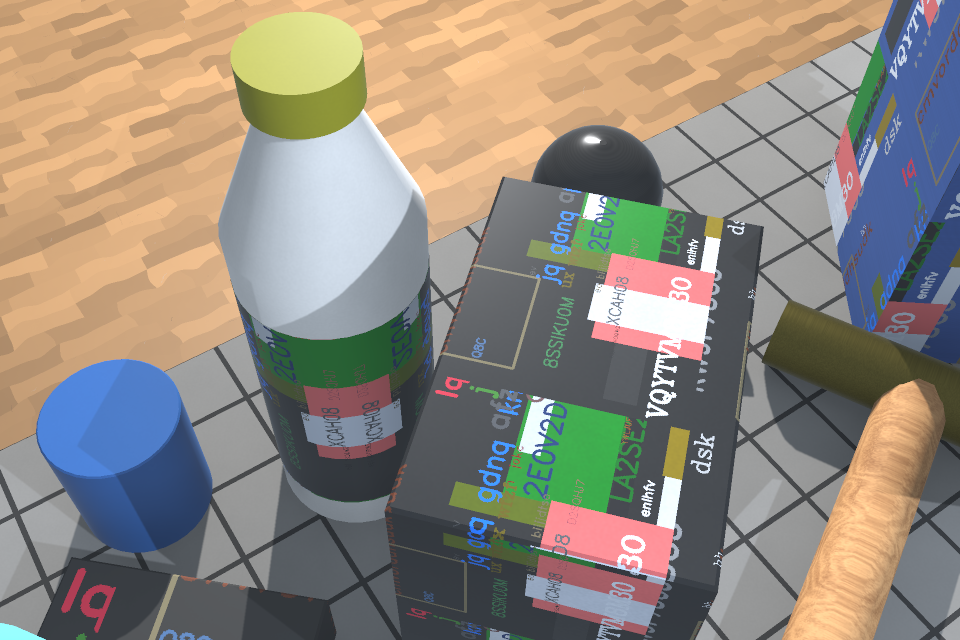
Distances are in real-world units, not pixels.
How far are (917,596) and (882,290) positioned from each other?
0.110 meters

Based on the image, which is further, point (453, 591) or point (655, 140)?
point (655, 140)

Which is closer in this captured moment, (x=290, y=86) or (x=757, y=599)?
(x=290, y=86)

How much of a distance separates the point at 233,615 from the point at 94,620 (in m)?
0.041

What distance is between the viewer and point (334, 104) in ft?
0.758

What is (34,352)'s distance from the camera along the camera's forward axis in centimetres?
115.3

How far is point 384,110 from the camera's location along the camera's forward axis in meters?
1.407

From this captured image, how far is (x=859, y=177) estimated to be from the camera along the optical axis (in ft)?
1.360

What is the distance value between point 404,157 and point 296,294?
1111 mm

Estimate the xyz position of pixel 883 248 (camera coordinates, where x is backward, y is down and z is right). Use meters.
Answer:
(-0.383, -0.027, 0.150)

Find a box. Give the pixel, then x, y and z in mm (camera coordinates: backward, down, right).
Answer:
[578, 426], at (-200, 21, 19)

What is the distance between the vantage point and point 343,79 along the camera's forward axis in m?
0.228

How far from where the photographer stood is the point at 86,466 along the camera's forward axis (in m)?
0.312

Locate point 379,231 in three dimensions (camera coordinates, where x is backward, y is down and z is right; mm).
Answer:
(-259, -22, -25)

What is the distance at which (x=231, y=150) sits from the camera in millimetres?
1356

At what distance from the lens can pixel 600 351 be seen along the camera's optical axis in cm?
21.1

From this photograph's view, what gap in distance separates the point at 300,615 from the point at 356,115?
0.155 m

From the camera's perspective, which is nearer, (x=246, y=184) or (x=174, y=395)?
(x=246, y=184)
